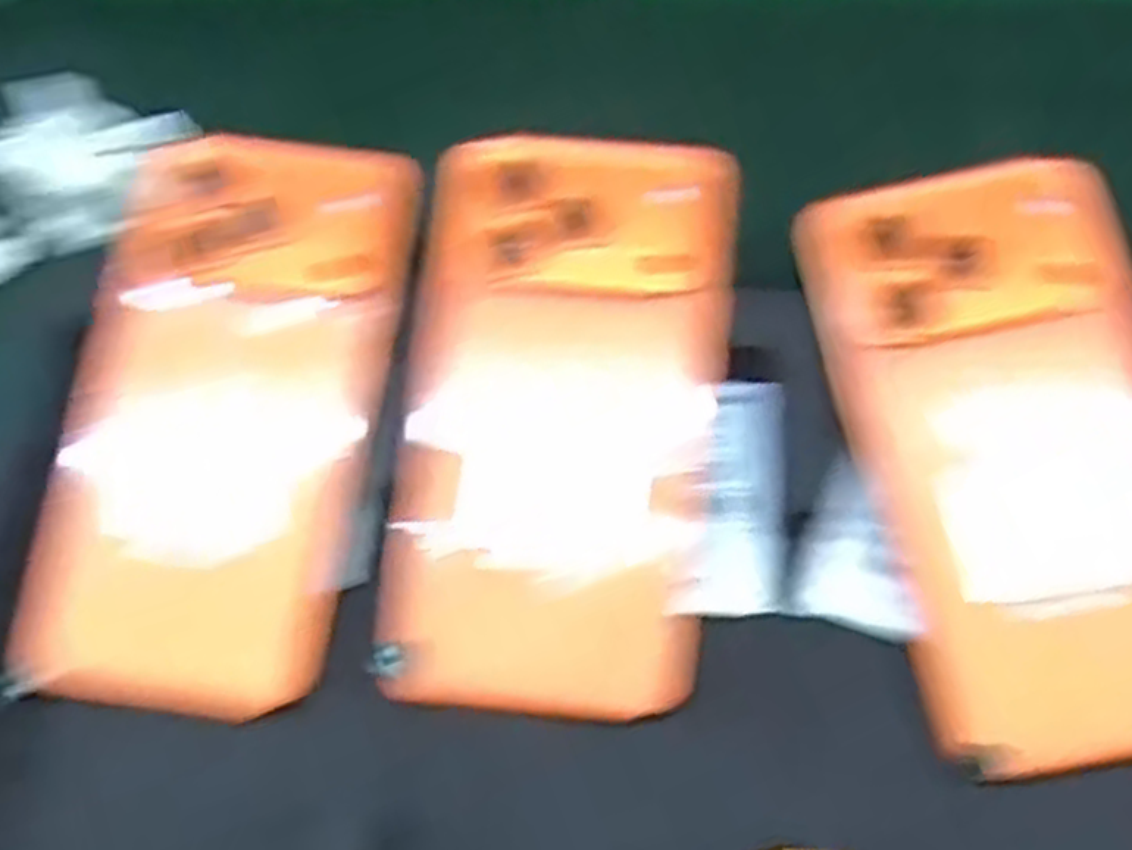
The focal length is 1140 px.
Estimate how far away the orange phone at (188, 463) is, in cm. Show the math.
Edge pixels: (280, 140), (151, 707)
Actual span across the line of sight ≈ 16.5 cm
Span in pixels = √((280 - 151)² + (707 - 140)²) = 581 px
Depth = focal length · actual span / span in pixels = 1140 · 16.5 / 581 = 32.4 cm
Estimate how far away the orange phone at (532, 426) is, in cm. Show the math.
Edge pixels: (585, 140), (532, 713)
Actual span across the line of sight ≈ 16.0 cm
Span in pixels = √((585 - 532)² + (713 - 140)²) = 575 px
Depth = focal length · actual span / span in pixels = 1140 · 16.0 / 575 = 31.7 cm
